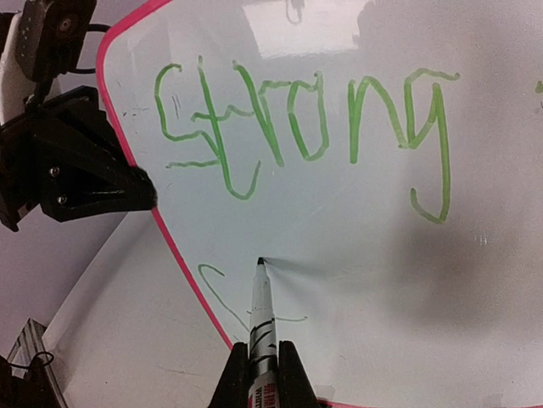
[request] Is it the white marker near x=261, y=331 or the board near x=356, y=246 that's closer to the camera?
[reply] The white marker.
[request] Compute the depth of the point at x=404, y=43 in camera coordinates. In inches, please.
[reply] 3.0 inches.
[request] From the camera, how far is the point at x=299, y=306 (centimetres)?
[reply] 16.0 centimetres.
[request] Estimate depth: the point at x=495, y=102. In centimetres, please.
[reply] 7.4 centimetres.
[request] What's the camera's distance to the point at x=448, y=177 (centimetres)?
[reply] 9.3 centimetres.
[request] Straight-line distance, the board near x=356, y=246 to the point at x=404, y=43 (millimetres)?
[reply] 86 millimetres.
